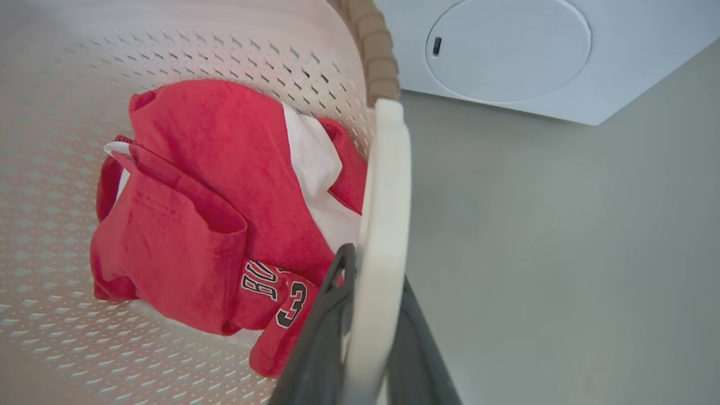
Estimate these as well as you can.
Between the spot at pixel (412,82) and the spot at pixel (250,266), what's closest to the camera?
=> the spot at pixel (250,266)
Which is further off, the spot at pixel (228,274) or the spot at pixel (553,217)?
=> the spot at pixel (553,217)
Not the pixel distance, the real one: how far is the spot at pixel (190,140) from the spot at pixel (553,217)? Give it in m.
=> 0.307m
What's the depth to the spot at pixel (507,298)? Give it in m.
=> 0.251m
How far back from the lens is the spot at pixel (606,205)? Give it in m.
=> 0.247m
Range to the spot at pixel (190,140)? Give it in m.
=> 0.176m
